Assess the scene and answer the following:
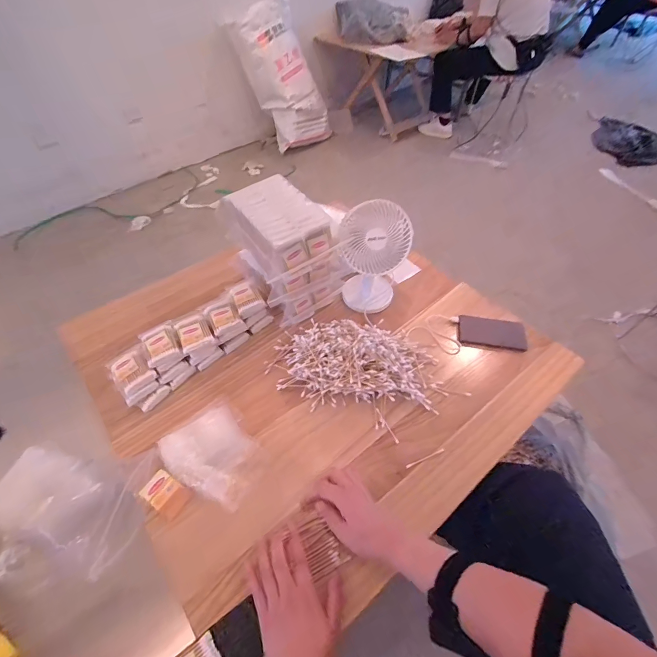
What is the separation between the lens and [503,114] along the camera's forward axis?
7.503 feet

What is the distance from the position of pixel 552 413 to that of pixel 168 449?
38.27 inches

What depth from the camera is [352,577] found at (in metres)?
0.472

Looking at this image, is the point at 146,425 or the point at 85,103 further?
the point at 85,103

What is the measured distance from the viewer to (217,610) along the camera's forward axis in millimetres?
467

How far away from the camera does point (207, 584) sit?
0.481 meters

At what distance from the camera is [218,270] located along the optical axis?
4.956 ft

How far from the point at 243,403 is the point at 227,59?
7.469 ft

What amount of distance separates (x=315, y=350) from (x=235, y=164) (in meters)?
2.009

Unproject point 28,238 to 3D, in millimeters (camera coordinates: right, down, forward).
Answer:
(-1473, -443, 1716)

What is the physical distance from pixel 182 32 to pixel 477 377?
2.387 m

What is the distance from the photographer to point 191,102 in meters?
2.175

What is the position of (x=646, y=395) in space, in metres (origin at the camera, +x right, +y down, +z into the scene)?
(1.167, 0.245, 1.282)

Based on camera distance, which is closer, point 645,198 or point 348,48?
point 645,198

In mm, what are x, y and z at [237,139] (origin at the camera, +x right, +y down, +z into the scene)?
(-611, -1277, 2356)

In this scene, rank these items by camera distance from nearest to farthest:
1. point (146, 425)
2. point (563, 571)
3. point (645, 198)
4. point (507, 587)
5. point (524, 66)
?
point (507, 587) → point (563, 571) → point (146, 425) → point (645, 198) → point (524, 66)

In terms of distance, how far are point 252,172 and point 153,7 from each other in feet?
2.967

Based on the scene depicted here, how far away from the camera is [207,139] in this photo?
7.638 ft

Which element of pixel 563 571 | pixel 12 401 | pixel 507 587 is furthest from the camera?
pixel 12 401

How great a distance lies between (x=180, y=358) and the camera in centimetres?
64.5

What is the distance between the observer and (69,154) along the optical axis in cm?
186.5

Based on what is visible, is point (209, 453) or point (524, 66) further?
point (524, 66)

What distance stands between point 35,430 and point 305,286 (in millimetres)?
714
